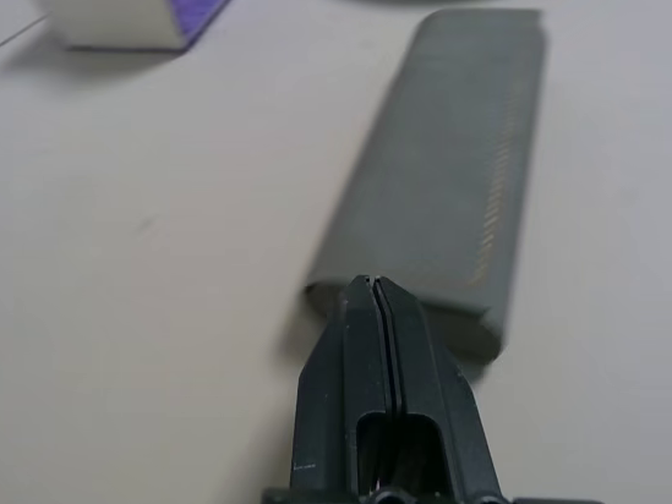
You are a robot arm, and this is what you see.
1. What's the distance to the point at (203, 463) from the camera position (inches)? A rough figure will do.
approximately 5 inches
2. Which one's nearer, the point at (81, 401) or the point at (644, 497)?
the point at (644, 497)
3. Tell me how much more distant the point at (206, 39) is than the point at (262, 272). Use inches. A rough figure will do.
approximately 4 inches
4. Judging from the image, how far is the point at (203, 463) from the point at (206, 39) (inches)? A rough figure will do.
approximately 9 inches
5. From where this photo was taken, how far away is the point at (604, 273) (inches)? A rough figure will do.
approximately 6 inches
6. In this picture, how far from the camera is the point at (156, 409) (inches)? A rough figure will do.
approximately 6 inches
